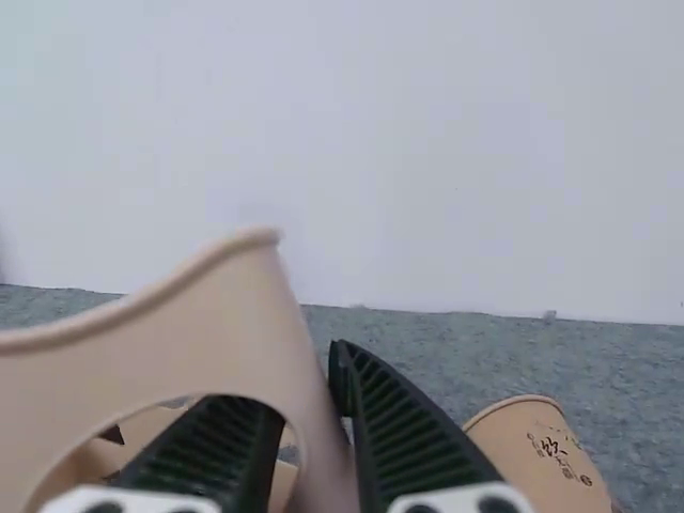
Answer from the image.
Any idea how far pixel <583, 261> is from pixel <485, 242>?
A. 334 mm
B. 143 mm
C. 219 mm
D. 94 mm
D.

Hey, which is nearer the camera, pixel <345, 35> or pixel <356, 231>?
A. pixel <345, 35>
B. pixel <356, 231>
A.

I want to know how far pixel <485, 242> is from the camera.
A. 456 mm
B. 686 mm
A.

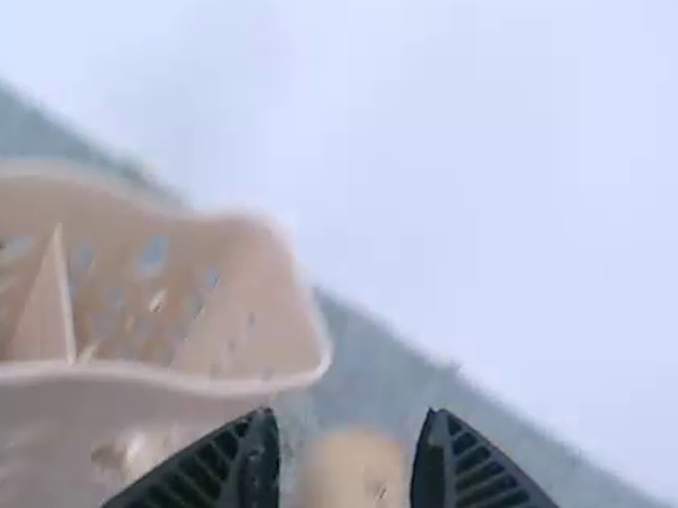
Any idea how far pixel <561, 111> is from pixel <582, 460>?
A. 141 mm
B. 291 mm
B.

Hey, which is nearer the camera, pixel <582, 460> or pixel <329, 16>?
A. pixel <582, 460>
B. pixel <329, 16>
B.

I want to know how far pixel <600, 441> is from the camera.
A. 443 mm
B. 629 mm
C. 892 mm
B.

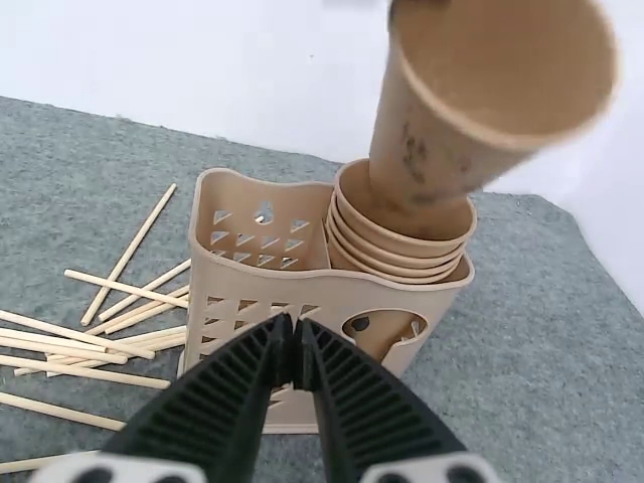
Any idea how far pixel <464, 412> is from pixel <171, 210>?
A. 454 mm
B. 641 mm
C. 321 mm
D. 905 mm
C.

Hey, which is nearer the camera, pixel <378, 333> or pixel <478, 248>?
A. pixel <478, 248>
B. pixel <378, 333>
B.

I want to know how far pixel <171, 210> is from the camera.
A. 445 mm
B. 631 mm
C. 314 mm
A.

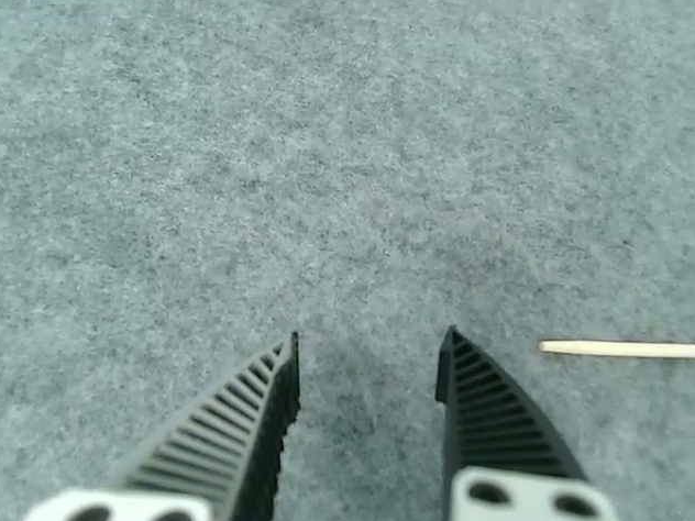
Any idea how far pixel <367, 162> is from pixel <603, 115>?
A. 108 mm
B. 55 mm
C. 28 mm
A.

Hey, which is nearer the camera, pixel <91, 319> or pixel <367, 162>?
A. pixel <91, 319>
B. pixel <367, 162>
A.

I want to know how far pixel <264, 303> is from the camera.
A. 94 mm
B. 309 mm
C. 52 mm
D. 171 mm
D.

